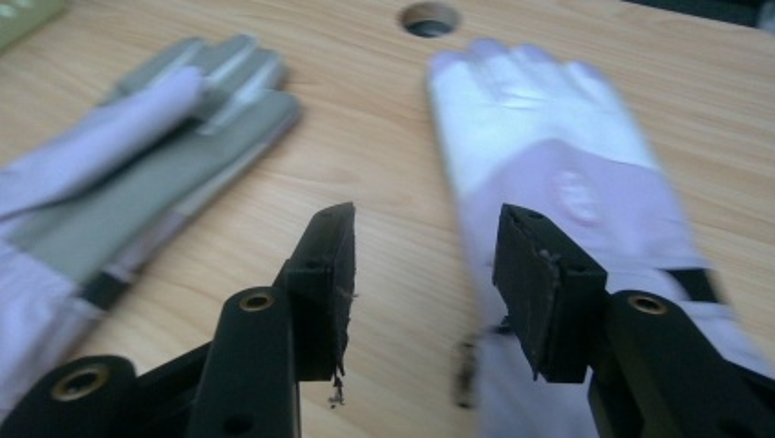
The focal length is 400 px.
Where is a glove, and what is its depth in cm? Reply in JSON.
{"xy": [108, 188], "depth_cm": 20.3}
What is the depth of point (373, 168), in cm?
23.9
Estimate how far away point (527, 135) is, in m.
0.197
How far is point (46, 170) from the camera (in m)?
0.199
